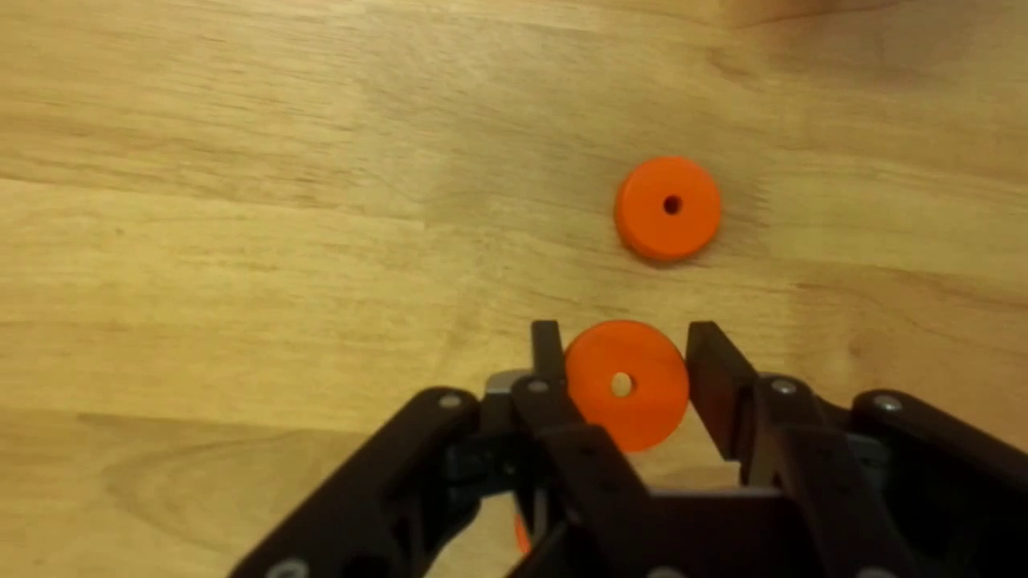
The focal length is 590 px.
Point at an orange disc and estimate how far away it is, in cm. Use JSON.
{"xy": [669, 199], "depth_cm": 20.7}
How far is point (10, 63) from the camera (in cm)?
20.0
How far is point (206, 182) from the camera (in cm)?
20.3
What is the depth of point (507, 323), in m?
0.21
